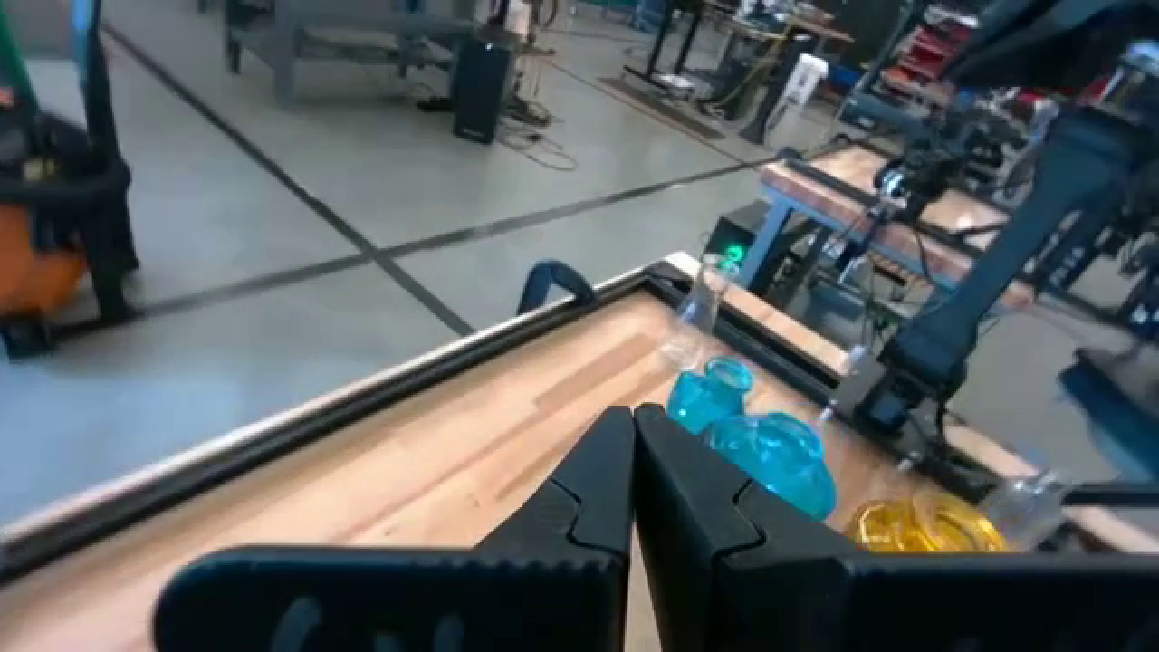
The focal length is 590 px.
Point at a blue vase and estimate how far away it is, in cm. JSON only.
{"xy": [770, 442], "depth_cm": 29.0}
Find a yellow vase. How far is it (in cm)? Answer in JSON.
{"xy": [928, 524], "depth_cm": 27.2}
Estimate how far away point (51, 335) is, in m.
1.498
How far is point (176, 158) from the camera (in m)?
2.458
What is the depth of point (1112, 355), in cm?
206.1
